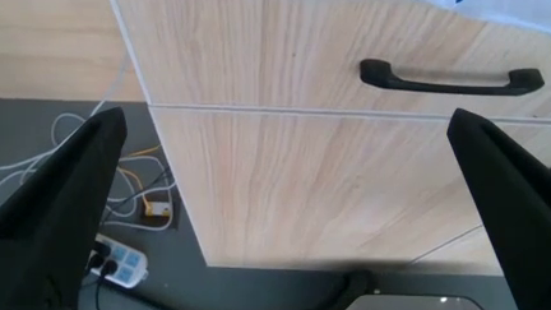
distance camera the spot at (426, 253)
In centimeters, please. 82.8 cm
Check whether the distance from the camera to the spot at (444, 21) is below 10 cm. no
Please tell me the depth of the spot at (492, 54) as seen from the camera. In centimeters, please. 28.3 cm
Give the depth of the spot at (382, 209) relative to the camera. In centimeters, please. 58.8 cm
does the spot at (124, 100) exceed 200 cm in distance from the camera no
